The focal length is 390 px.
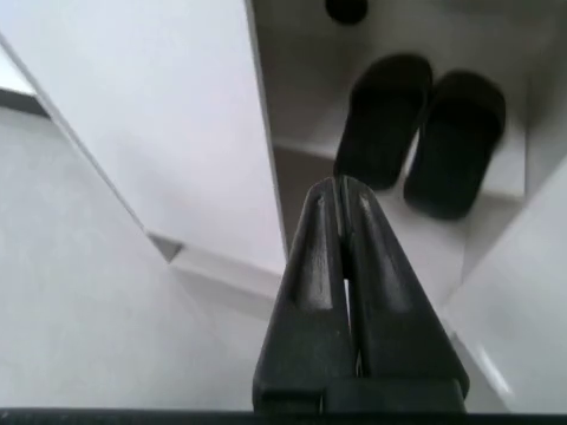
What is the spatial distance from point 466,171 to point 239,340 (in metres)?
0.551

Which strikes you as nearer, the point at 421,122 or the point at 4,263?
the point at 421,122

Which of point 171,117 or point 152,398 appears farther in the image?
point 152,398

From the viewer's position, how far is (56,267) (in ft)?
2.989

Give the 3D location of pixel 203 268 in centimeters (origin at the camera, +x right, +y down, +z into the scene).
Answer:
(-16.8, 11.9, 84.2)

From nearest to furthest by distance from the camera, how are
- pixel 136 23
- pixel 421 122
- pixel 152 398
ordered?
1. pixel 136 23
2. pixel 421 122
3. pixel 152 398

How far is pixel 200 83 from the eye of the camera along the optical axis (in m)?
0.371

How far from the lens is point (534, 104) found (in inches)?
18.55

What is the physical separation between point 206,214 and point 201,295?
12.27 inches

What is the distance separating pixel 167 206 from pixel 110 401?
0.409 meters

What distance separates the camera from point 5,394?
2.592 ft

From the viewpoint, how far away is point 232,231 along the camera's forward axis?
0.610m

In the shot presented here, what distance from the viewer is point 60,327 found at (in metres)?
0.842

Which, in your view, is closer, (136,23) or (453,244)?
(136,23)

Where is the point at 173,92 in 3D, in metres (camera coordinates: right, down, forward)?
(-0.109, -0.120, 0.393)

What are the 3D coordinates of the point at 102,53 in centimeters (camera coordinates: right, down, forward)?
(-17.3, -15.3, 38.4)

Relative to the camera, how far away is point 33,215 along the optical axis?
3.253 feet

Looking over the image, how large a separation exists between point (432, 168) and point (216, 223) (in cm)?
32.7

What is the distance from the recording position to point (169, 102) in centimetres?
40.8

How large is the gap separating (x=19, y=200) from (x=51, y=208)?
95mm

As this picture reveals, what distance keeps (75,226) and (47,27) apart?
0.678 meters

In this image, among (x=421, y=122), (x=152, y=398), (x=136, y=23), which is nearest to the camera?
(x=136, y=23)

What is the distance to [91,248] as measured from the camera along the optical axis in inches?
36.46
